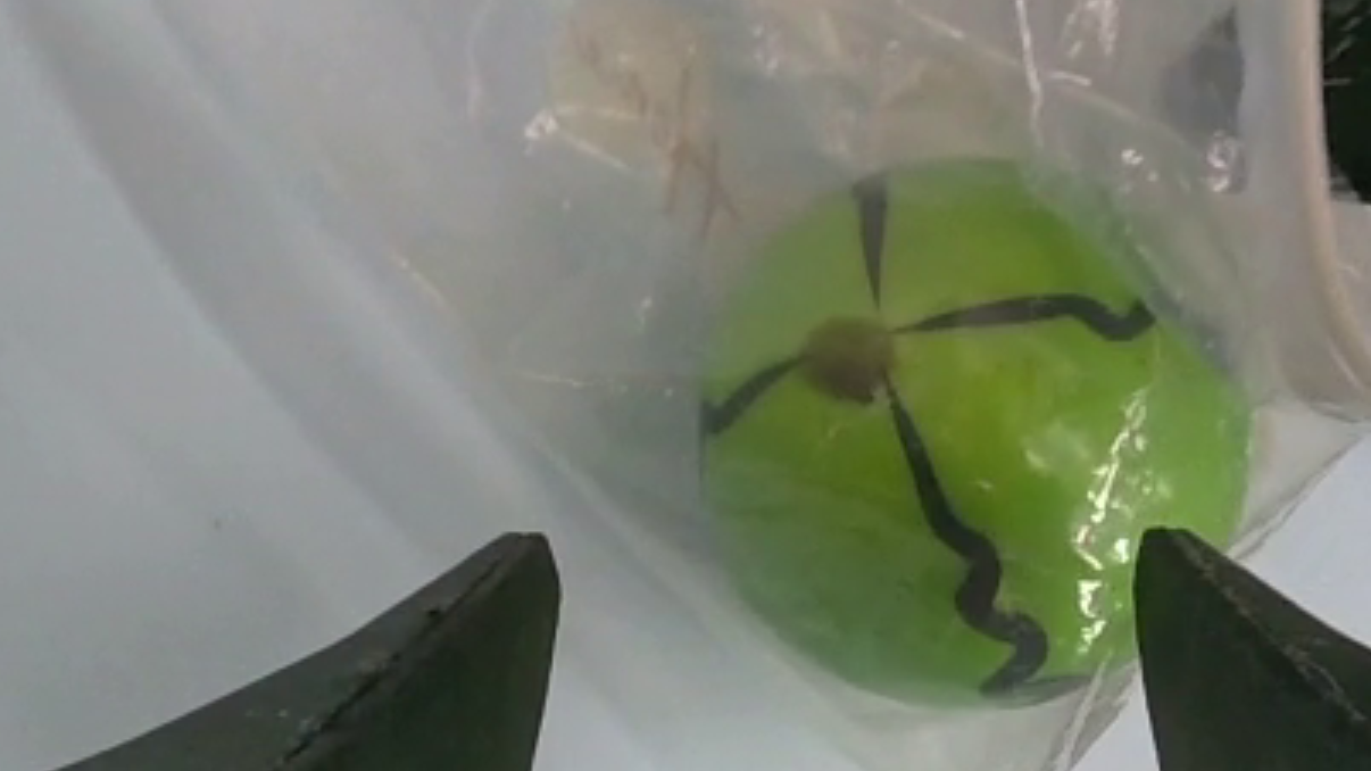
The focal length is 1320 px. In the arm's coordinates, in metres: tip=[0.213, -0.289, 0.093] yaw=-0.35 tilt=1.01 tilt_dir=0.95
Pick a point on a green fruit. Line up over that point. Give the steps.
Green fruit: at (966, 431)
Spot straight below the gripper: (766, 551)
Error right in the picture ≈ 0.018 m
Error up in the picture ≈ 0.015 m
Picture right, in the arm's axes = (cos(yaw), sin(yaw)) = (cos(-0.35), sin(-0.35)) = (0.939, -0.343)
Picture up, in the arm's axes = (-sin(yaw), cos(yaw)) = (0.343, 0.939)
Move = error right × picture right + error up × picture up = 0.018 × (0.939, -0.343) + 0.015 × (0.343, 0.939) = (0.022, 0.008) m
Target = tip + move = (0.213, -0.289) + (0.022, 0.008) = (0.235, -0.281) m
Distance to move = √(0.022² + 0.008²) = 0.023 m
Lined up to begin with (within 0.02 m)? 0.023 ≥ 0.02, so no
